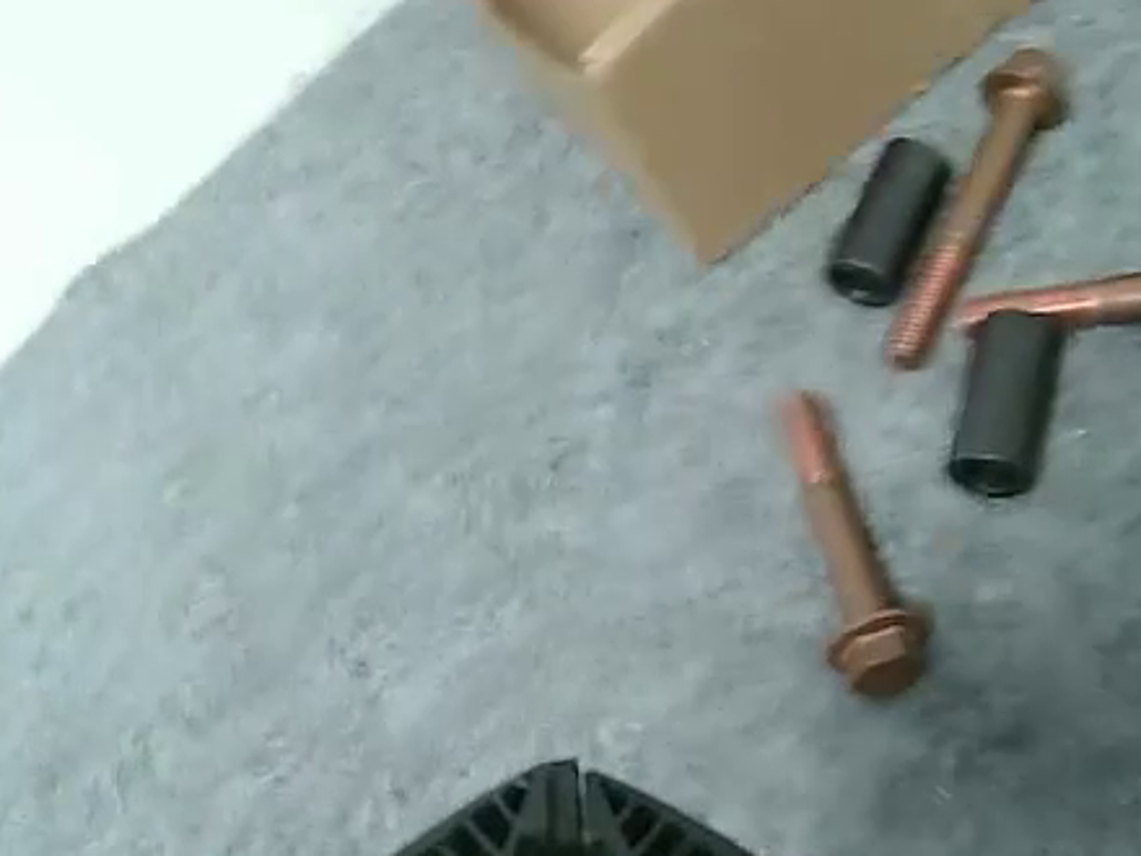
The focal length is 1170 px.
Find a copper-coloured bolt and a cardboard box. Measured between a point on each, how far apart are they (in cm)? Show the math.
Copper-coloured bolt: at (1028, 97), depth ≈ 25.9 cm
Cardboard box: at (722, 89), depth ≈ 26.2 cm
Gap in the image plane ≈ 6.7 cm
Depth gap = 26.2 − 25.9 = 0.3 cm
Total distance = √(gap in the image plane² + depth gap²) = √(6.7² + 0.3²) = 6.7 cm
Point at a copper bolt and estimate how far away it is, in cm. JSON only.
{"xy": [877, 649], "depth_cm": 22.2}
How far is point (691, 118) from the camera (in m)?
0.263
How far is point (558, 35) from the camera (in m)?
0.362
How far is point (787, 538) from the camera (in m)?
0.258
